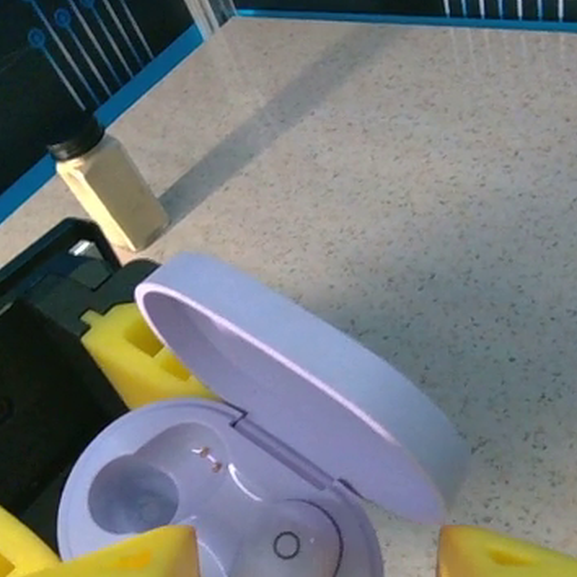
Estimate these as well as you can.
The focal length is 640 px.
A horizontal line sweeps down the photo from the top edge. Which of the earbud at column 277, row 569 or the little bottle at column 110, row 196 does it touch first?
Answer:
the little bottle
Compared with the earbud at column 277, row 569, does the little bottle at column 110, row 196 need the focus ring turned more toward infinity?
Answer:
yes
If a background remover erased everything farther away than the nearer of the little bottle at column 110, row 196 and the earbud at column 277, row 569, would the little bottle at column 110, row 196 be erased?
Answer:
yes
